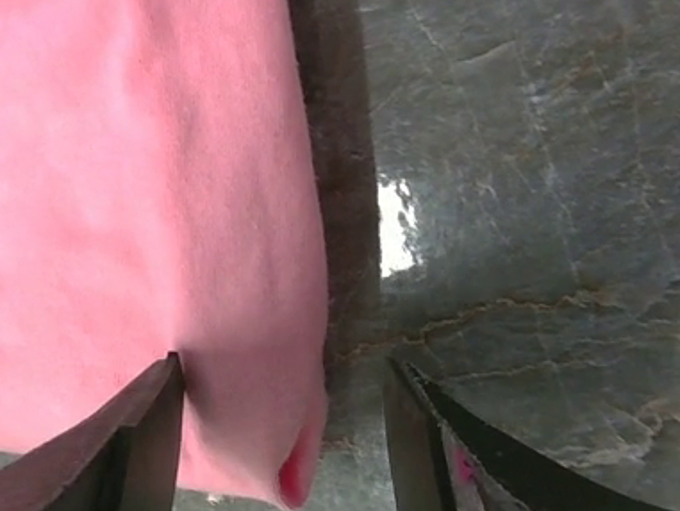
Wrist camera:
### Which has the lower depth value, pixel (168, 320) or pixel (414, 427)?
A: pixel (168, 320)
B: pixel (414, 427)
B

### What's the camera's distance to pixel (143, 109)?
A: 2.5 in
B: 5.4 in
B

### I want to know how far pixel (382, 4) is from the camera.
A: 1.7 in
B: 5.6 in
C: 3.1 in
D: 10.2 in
B

